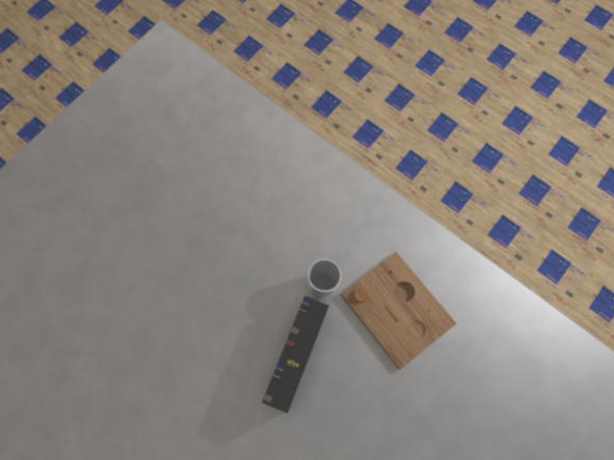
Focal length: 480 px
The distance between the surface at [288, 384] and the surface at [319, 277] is 24.5 centimetres.
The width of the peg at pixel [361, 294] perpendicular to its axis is 2.9 centimetres.
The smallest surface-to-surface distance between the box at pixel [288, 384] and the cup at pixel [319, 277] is 1.9 centimetres.
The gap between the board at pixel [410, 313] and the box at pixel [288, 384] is 4.5 centimetres.
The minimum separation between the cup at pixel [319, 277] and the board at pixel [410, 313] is 1.6 centimetres.
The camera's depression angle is 73 degrees.
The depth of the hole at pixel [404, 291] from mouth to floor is 1.4 centimetres.
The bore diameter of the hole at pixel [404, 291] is 4.3 centimetres.
